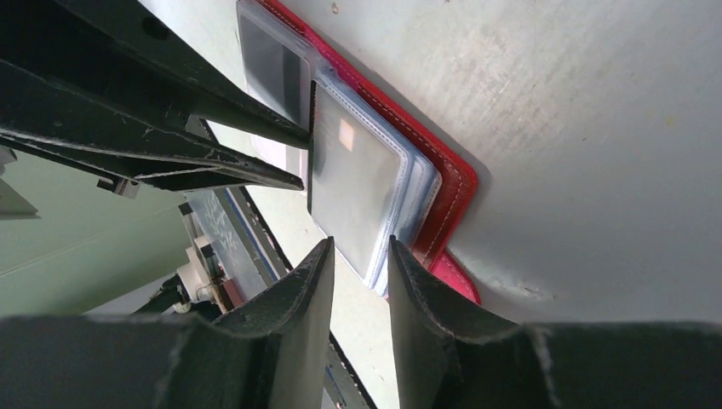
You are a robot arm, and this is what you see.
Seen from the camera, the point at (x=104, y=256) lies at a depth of 168 centimetres.
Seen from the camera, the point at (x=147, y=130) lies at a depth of 14 centimetres.
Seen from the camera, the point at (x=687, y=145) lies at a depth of 7 centimetres.
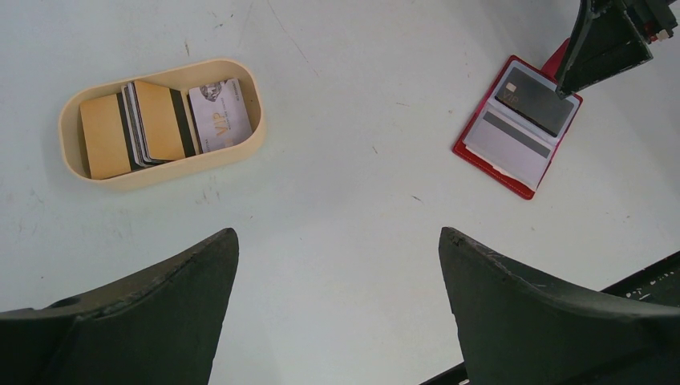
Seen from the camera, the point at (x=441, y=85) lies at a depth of 41 centimetres.
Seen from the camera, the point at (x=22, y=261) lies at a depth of 33 centimetres.
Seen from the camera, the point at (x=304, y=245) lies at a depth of 36 centimetres.
